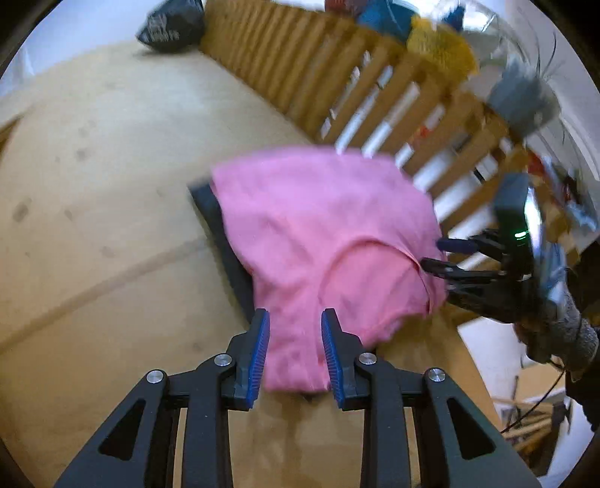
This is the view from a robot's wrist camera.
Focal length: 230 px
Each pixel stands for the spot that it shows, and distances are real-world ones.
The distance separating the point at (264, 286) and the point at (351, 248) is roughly 75 millimeters.
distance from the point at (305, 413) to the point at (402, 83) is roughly 430 millimeters
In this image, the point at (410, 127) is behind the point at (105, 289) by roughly 113 millimeters.
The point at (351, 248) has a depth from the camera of 184 millimeters.
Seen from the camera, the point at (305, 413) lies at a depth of 169 millimeters.
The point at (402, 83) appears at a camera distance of 248 millimeters.
